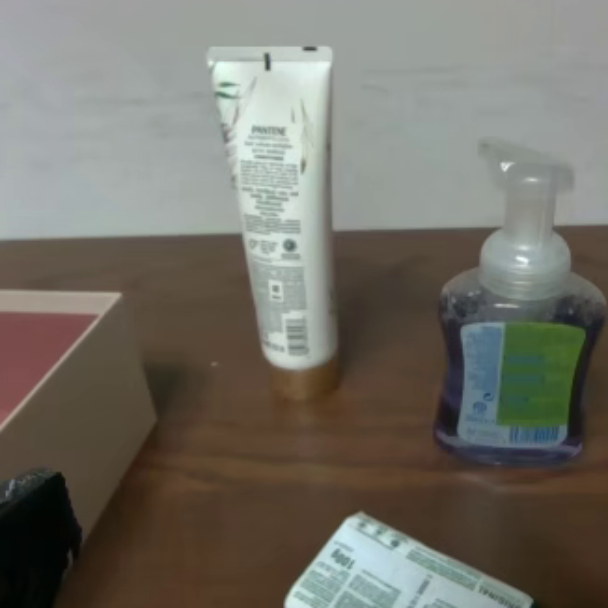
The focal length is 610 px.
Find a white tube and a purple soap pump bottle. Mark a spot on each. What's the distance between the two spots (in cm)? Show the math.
White tube: at (269, 77), depth ≈ 30.8 cm
Purple soap pump bottle: at (521, 308), depth ≈ 28.1 cm
Difference in the image plane ≈ 16.9 cm
Depth difference = 30.8 - 28.1 = 2.7 cm
Distance = √(difference in the image plane² + depth difference²) = √(16.9² + 2.7²) = 17.1 cm
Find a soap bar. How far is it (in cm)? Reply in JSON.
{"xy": [381, 590], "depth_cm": 24.0}
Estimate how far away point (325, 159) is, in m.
0.323
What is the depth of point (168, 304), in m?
0.511
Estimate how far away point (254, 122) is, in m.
0.319
